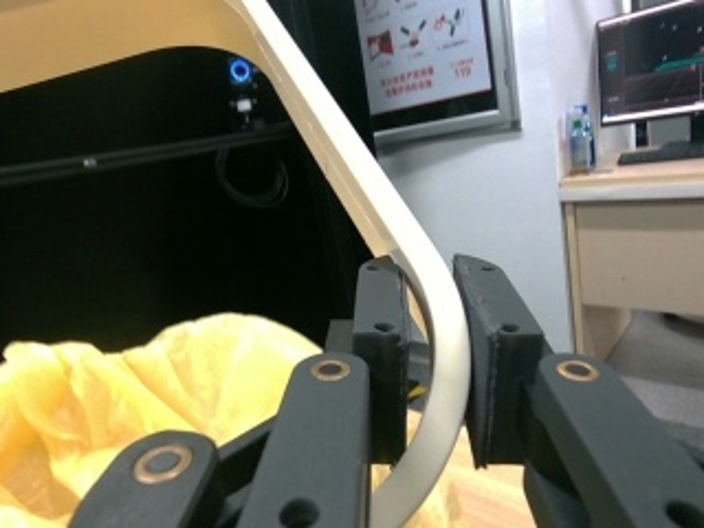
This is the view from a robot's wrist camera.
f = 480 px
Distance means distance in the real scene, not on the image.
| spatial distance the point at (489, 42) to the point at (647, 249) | 30.3 inches |
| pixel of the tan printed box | not found |
